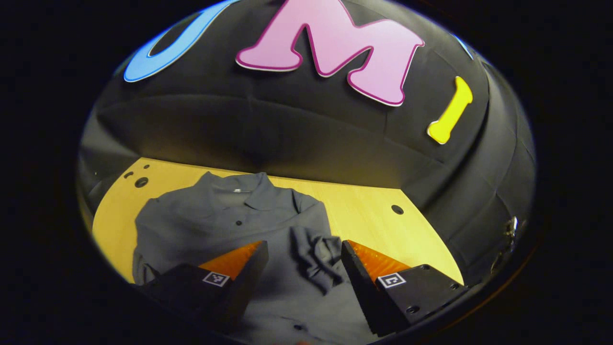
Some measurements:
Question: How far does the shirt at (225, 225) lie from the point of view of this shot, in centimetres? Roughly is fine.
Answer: 26cm.

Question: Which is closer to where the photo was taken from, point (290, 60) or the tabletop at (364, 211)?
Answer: Looks like point (290, 60).

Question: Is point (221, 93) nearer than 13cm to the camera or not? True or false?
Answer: false

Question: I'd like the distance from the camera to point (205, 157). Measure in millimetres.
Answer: Estimated at 356mm.

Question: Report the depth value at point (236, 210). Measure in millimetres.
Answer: The camera is 300mm from point (236, 210).

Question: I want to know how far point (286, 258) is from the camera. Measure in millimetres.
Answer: Looks like 235mm.

